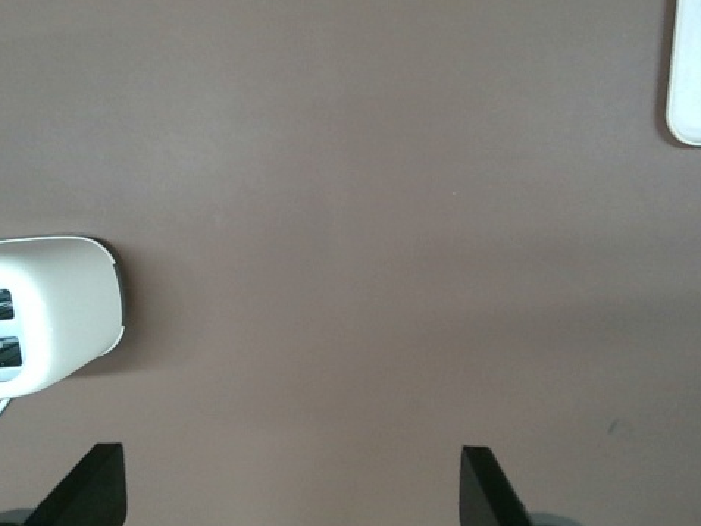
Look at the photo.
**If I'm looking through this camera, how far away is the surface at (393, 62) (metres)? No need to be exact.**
~0.60 metres

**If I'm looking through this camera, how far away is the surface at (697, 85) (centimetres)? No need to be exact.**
~59 centimetres

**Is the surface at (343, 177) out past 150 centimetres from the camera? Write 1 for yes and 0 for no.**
0

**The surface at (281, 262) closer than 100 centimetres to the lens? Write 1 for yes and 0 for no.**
1

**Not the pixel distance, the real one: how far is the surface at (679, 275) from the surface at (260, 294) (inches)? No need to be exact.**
~18 inches

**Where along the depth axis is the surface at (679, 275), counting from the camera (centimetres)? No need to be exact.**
~62 centimetres

